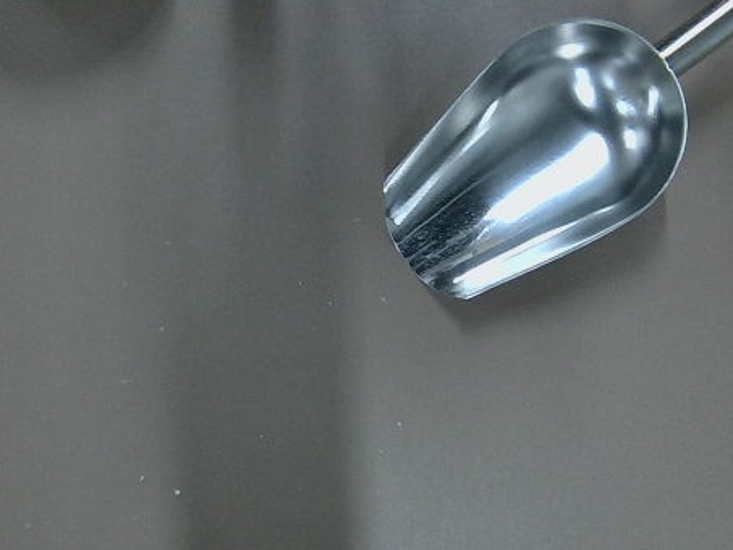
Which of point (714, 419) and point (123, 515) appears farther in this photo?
point (123, 515)

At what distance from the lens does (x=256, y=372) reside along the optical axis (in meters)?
0.389

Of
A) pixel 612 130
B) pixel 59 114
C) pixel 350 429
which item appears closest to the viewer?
pixel 612 130

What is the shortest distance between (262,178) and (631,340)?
206 mm

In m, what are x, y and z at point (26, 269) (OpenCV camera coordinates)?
(-0.179, -0.003, 0.405)

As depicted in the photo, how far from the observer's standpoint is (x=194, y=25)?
0.404 meters

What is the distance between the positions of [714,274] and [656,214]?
0.136 feet

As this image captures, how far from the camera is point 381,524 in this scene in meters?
0.377

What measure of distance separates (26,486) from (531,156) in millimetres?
308

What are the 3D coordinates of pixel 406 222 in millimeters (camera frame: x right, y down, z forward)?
(20, -26, 371)

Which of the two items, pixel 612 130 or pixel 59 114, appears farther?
pixel 59 114

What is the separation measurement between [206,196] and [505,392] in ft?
0.608

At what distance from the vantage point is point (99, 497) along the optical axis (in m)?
0.393

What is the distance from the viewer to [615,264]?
1.223 ft

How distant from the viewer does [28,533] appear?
1.298ft

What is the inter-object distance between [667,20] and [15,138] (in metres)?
0.347

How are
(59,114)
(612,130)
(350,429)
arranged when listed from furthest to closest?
(59,114) > (350,429) > (612,130)

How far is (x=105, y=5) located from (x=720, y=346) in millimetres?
366

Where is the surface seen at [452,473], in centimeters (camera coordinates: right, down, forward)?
(4.3, 10.0, 37.5)

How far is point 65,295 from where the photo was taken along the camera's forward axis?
1.319 ft

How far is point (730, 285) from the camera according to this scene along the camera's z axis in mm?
366

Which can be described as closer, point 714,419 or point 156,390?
point 714,419

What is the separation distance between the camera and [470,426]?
14.77 inches
